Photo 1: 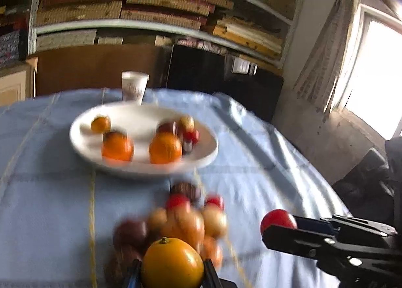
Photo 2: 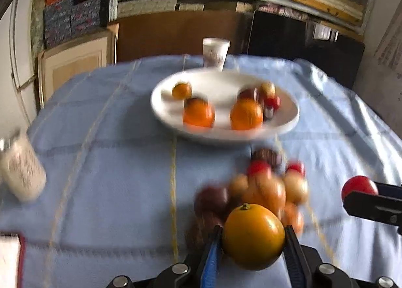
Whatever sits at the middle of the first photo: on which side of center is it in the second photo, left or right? right
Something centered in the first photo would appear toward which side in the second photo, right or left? right
